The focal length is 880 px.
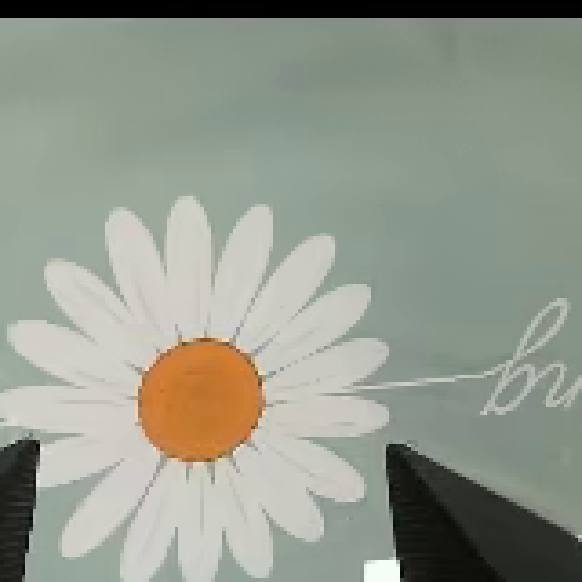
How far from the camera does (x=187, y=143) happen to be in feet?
0.809

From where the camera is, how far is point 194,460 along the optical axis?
263 millimetres

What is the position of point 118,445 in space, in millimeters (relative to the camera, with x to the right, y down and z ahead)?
(-51, 46, 254)

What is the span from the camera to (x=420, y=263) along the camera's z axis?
276 mm

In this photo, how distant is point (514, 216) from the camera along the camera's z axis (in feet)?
0.927

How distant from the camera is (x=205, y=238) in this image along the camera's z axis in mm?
253

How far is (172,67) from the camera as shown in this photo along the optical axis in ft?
0.793

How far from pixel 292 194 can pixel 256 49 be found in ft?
0.138

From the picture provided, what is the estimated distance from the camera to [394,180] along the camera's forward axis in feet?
0.879

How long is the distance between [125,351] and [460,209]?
0.112 meters

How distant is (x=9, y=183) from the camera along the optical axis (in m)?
0.233

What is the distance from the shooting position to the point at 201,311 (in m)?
0.256

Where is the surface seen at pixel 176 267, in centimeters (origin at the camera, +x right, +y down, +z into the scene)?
(-3.3, -0.7, 25.1)

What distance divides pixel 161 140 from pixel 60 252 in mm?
42

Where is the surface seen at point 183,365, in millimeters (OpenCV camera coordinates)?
(-32, 22, 256)

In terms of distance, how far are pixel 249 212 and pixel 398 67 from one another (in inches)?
2.40

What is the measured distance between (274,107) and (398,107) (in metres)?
0.038

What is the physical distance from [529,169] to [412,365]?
7.1 centimetres
